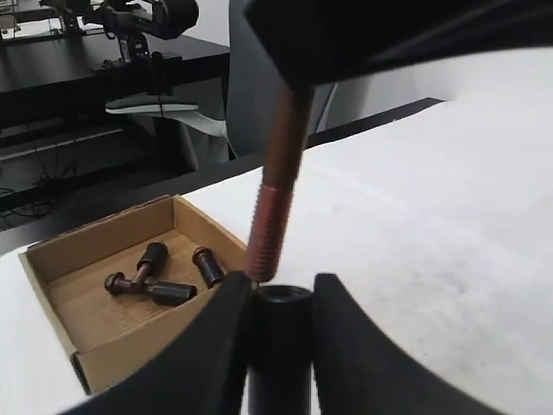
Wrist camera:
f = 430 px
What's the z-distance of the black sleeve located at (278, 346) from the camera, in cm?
About 11.0cm.
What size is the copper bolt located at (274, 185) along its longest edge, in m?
About 0.049m.
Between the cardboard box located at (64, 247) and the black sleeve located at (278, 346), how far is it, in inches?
About 14.2in.
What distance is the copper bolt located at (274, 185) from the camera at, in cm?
About 10.4cm.
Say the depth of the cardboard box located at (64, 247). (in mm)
About 408mm.
